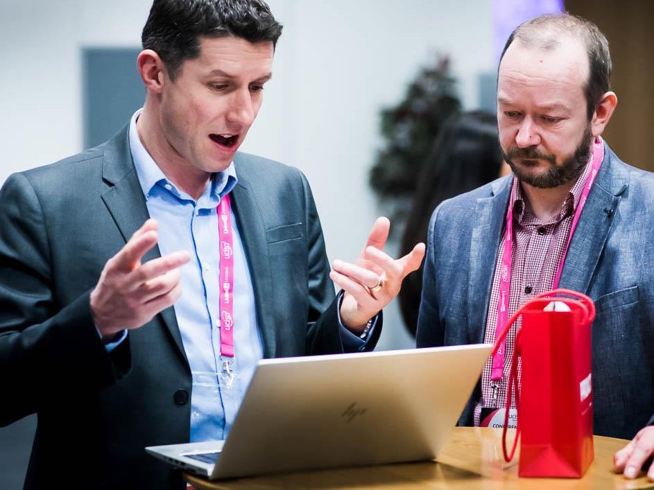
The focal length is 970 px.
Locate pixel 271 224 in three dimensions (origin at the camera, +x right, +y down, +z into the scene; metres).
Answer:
(-0.13, -0.05, 2.35)

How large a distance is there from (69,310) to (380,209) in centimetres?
454

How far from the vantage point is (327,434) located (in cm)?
174

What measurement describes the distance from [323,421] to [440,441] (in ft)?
0.93

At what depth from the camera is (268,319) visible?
222 centimetres

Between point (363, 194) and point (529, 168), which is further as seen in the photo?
point (363, 194)

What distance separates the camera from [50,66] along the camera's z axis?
4880mm

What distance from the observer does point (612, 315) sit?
2247 mm

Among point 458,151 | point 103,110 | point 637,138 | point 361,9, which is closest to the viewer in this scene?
point 458,151

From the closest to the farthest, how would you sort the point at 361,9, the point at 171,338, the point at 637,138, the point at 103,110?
the point at 171,338, the point at 103,110, the point at 361,9, the point at 637,138

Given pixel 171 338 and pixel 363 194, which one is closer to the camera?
pixel 171 338

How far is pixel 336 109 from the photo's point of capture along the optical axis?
6099 millimetres

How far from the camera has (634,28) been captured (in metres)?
7.18

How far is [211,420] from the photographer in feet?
6.96

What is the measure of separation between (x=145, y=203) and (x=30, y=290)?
0.33 metres

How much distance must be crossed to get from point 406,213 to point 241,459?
15.7 feet

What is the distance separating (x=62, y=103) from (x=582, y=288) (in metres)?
3.35

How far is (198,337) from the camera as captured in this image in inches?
83.8

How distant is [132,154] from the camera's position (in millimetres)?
2258

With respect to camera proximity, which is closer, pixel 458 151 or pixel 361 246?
pixel 458 151

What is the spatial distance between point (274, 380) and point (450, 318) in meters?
1.01

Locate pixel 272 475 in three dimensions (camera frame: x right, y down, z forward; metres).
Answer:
(-0.10, 0.41, 1.74)

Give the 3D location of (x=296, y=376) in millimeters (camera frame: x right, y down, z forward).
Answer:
(-50, 216, 1593)
